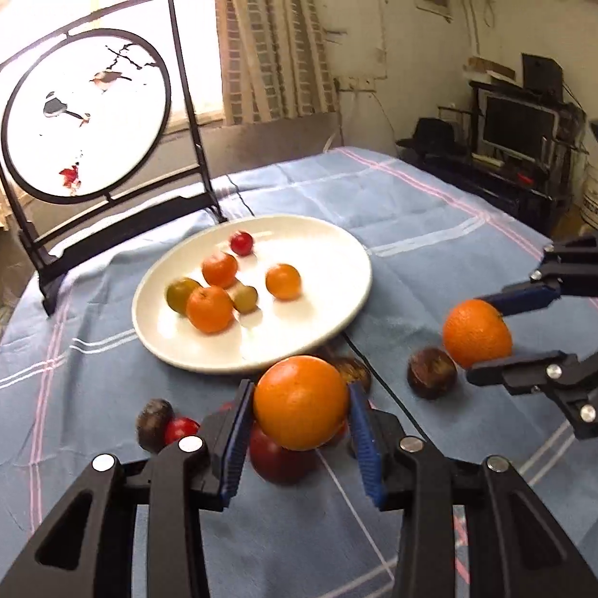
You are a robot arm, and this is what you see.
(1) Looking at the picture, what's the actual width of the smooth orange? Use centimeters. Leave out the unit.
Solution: 3.6
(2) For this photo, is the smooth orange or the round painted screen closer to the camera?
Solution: smooth orange
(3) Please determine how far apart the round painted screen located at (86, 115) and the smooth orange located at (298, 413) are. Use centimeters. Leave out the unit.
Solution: 50.4
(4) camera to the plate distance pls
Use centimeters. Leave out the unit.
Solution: 32.1
